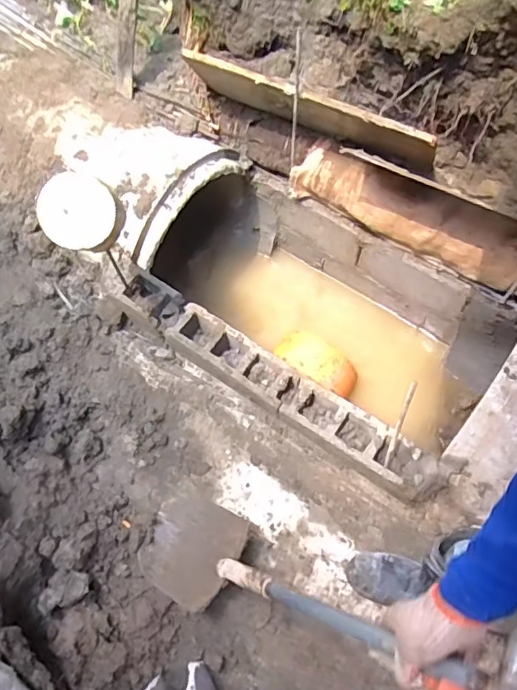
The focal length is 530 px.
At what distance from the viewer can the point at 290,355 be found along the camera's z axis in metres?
1.786

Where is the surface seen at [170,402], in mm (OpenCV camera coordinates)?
(-247, 161, 1486)

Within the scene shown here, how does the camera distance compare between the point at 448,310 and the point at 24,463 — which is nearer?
the point at 24,463

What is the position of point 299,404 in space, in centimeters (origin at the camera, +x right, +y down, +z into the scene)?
(10.6, 15.5, 136.5)

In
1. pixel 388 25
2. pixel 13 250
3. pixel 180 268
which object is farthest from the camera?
pixel 180 268

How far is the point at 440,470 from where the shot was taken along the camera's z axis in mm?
1306

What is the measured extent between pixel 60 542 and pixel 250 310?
1213 millimetres

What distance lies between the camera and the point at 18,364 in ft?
4.714

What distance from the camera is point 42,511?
1.252 m

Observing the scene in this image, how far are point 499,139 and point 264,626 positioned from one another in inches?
60.28

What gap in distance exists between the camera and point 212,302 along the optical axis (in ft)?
7.328

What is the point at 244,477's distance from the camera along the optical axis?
1.388 metres

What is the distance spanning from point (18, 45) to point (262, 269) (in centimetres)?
120.4

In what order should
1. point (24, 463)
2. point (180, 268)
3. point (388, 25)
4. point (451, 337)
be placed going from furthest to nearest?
point (180, 268) → point (451, 337) → point (388, 25) → point (24, 463)

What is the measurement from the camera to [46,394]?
1397mm

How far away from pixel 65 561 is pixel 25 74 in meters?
1.632

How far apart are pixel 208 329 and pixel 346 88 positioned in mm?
961

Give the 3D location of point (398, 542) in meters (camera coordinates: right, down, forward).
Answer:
(0.348, 0.489, 1.307)

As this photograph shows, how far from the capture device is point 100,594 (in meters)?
1.250

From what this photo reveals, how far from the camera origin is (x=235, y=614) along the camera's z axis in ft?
4.003

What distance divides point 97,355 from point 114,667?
794 millimetres

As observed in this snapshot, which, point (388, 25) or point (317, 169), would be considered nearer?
point (388, 25)
